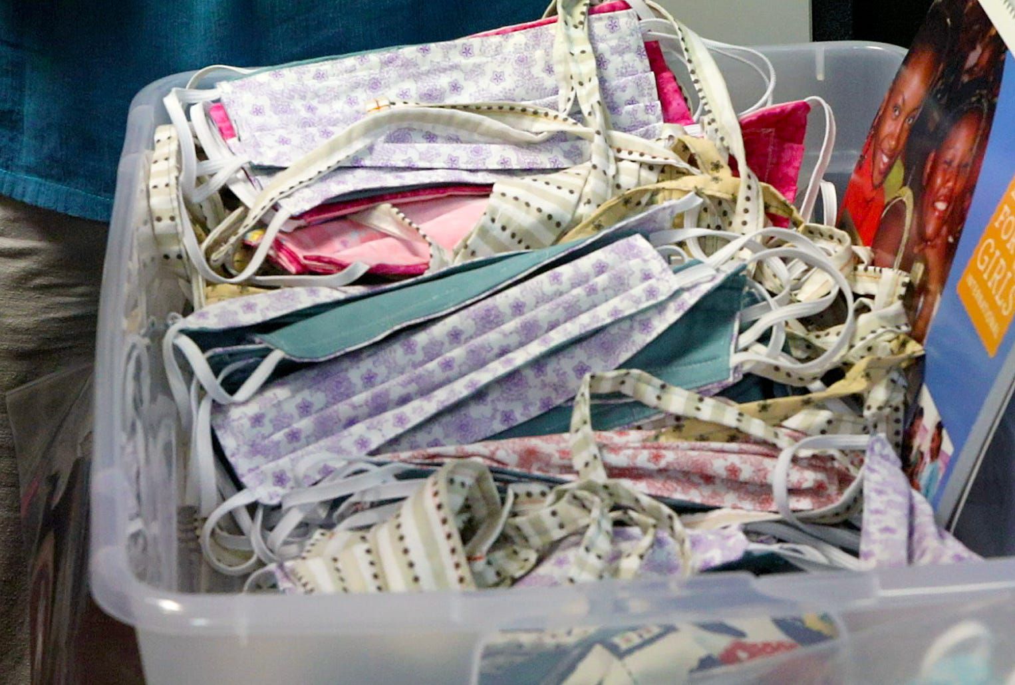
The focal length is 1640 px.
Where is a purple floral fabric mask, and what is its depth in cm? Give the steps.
Location: (459, 370)
Opposite edges: (231, 459), (715, 272)
Size in the image = sqrt((715 - 231)^2 + (459 - 272)^2) = 519 px
Actual size ≈ 19.0 cm
Depth = focal length * actual size / size in the image = 1640 * 19.0 / 519 = 60.0 cm
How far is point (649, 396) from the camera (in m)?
0.597
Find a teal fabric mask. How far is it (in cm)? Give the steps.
Location: (667, 364)
Opposite edges: (492, 438), (752, 302)
Size in the image = sqrt((752 - 492)^2 + (438 - 302)^2) = 293 px
Actual size ≈ 11.0 cm
Depth = focal length * actual size / size in the image = 1640 * 11.0 / 293 = 61.6 cm
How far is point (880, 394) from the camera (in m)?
0.600
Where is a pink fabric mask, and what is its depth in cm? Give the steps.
Location: (664, 467)
Opposite edges: (384, 455), (847, 483)
Size in the image = sqrt((847 - 384)^2 + (483 - 455)^2) = 464 px
Actual size ≈ 16.5 cm
Depth = focal length * actual size / size in the image = 1640 * 16.5 / 464 = 58.3 cm
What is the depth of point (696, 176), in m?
0.666
